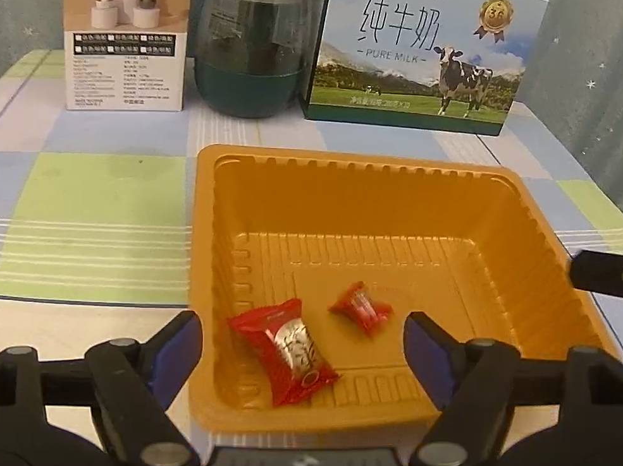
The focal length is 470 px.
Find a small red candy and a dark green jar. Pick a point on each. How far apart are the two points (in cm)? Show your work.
Small red candy: pixel (360, 307), depth ≈ 31.4 cm
Dark green jar: pixel (252, 40), depth ≈ 44.9 cm
Difference across the image ≈ 25.0 cm
Depth difference = 44.9 - 31.4 = 13.5 cm
Total distance = √(difference across the image² + depth difference²) = √(25.0² + 13.5²) = 28.4 cm
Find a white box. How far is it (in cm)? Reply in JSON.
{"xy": [129, 21], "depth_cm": 43.0}
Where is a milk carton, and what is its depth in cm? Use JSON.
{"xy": [422, 40], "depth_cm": 50.0}
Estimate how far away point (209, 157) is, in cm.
33.3
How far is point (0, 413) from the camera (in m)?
0.060
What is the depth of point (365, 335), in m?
0.317
